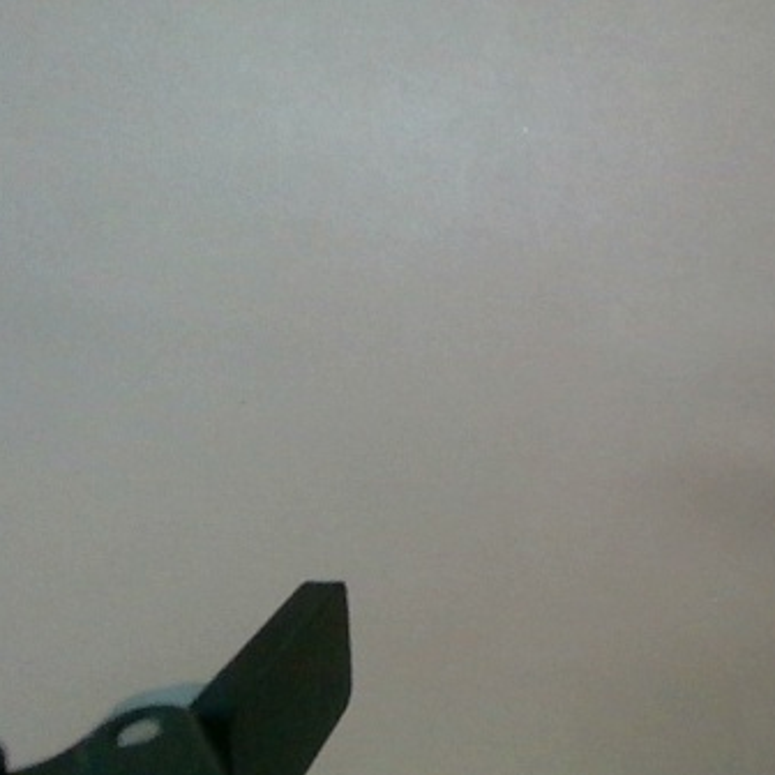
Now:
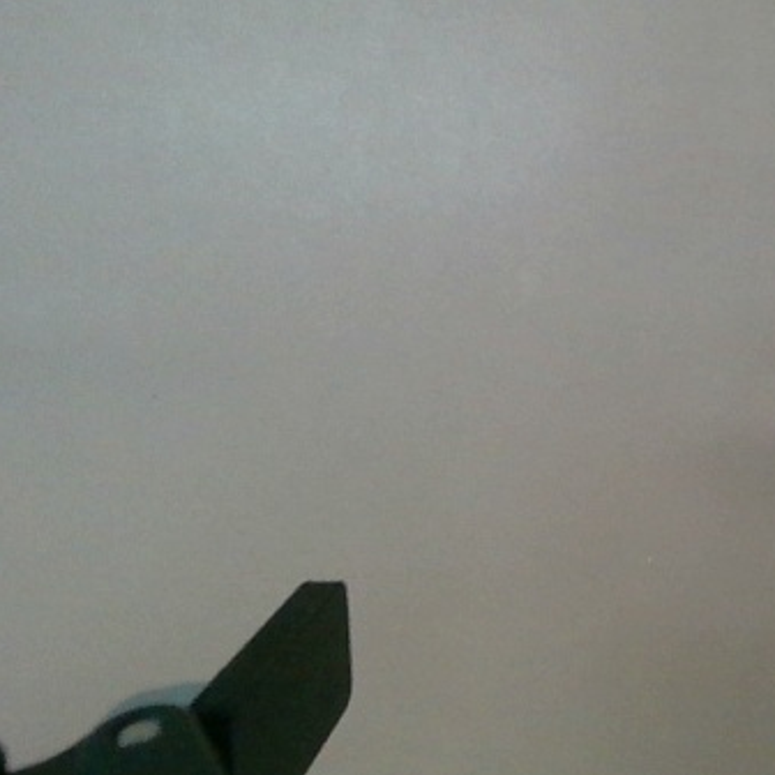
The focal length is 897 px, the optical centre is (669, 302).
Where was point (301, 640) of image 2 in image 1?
on the gripper
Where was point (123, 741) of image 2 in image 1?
on the gripper
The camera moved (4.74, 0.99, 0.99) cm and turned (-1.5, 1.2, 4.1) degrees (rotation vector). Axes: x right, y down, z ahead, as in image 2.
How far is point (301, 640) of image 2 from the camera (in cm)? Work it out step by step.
In image 1: it moves with the camera, so can't triangulate
Depth: about 13.1 cm
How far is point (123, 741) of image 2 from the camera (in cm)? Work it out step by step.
In image 1: it moves with the camera, so can't triangulate
Depth: about 10.2 cm
